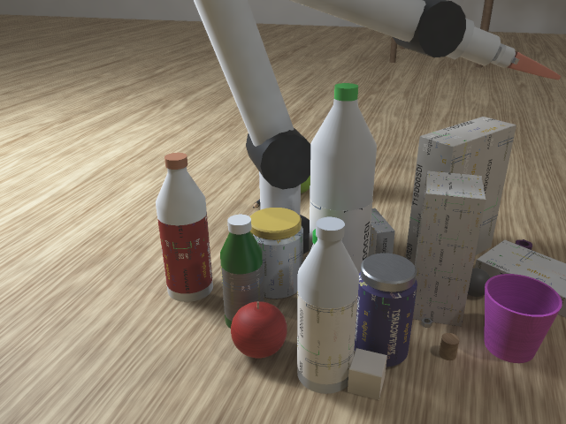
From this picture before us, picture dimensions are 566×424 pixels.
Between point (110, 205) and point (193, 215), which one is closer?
point (193, 215)

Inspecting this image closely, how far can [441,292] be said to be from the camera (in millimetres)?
685

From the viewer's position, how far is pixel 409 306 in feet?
1.951

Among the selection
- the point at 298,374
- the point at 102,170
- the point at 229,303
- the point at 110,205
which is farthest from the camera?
the point at 102,170

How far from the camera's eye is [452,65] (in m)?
2.272

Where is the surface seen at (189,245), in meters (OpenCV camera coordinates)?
(-0.131, 0.047, 0.714)

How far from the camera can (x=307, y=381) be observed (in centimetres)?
60.0

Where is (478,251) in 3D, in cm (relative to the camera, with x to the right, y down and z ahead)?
(33.1, 6.7, 86.3)

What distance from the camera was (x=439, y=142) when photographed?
0.720 m

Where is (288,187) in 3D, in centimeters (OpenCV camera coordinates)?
(0.9, -3.9, 80.7)

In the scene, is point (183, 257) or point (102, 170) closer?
point (183, 257)

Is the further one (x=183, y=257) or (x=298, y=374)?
(x=183, y=257)

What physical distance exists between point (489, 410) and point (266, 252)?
0.338 meters

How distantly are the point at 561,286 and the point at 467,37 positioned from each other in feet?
1.421

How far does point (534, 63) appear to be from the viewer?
2.940 ft

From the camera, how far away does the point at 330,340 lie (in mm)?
560

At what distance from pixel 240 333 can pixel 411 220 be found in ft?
1.125

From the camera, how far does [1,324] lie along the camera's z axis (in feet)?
2.343

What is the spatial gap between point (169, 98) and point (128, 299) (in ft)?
3.899

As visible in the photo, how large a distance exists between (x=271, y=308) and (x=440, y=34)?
1.777ft

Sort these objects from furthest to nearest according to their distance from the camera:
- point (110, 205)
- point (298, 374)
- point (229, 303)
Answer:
point (110, 205) → point (229, 303) → point (298, 374)

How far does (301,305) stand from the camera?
1.843 ft

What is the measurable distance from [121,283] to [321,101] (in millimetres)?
1146
